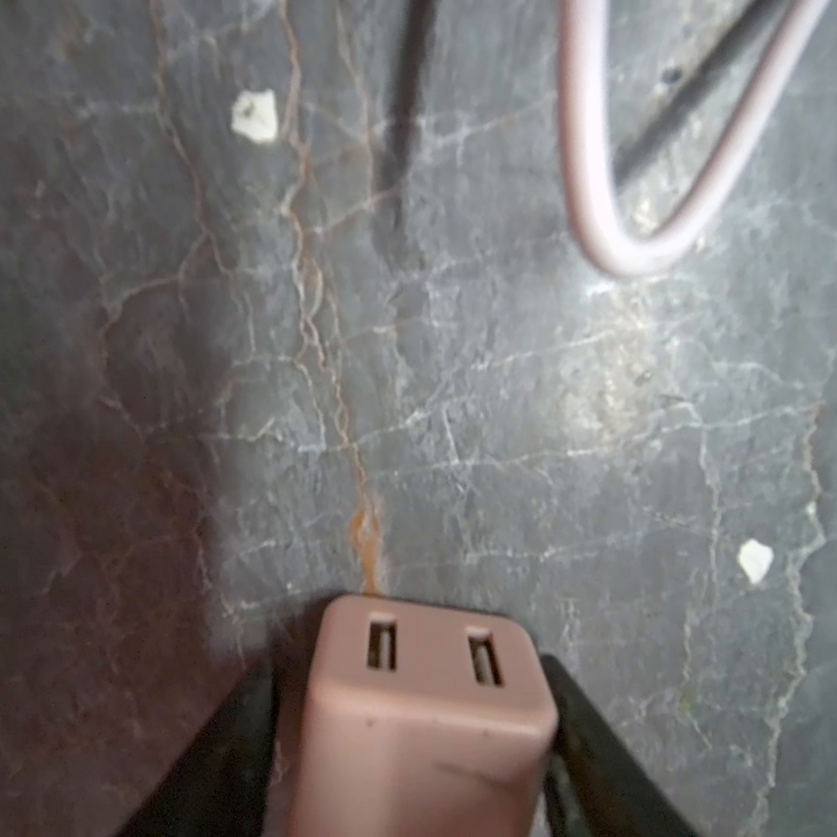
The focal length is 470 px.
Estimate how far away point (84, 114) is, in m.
0.07
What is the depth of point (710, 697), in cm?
10.1
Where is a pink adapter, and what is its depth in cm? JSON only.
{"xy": [430, 716], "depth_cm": 7.0}
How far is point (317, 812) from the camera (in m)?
0.07
